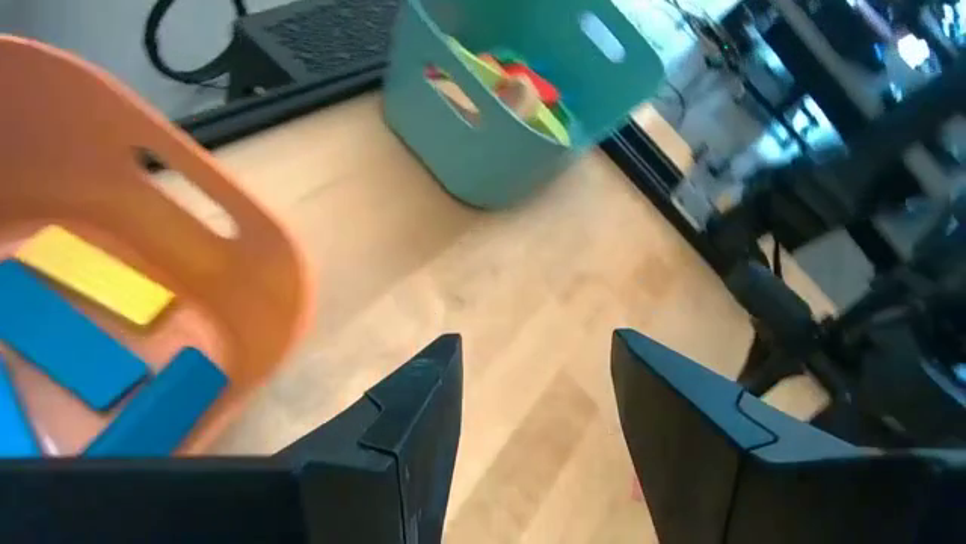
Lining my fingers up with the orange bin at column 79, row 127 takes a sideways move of 201 millimetres to the left.
